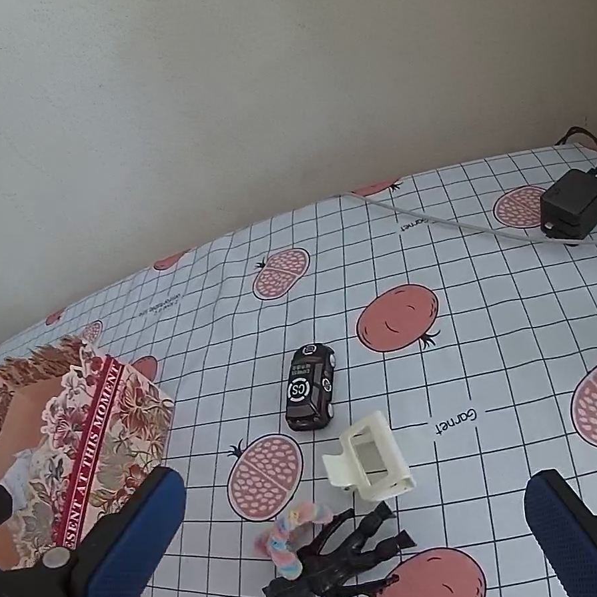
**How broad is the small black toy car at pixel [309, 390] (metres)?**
0.034m

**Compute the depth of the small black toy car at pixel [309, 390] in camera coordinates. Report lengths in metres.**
0.293m

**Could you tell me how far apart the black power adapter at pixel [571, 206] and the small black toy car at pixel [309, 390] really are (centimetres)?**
26.3cm

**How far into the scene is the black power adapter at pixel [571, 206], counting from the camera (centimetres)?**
29.4cm

